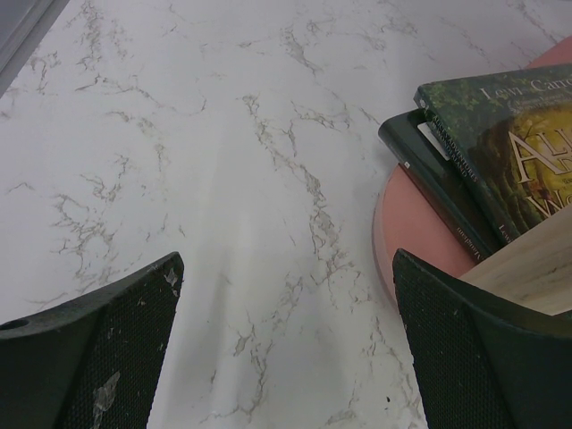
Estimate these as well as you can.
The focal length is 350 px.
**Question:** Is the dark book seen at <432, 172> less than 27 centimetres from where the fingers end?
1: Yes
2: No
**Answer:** 1

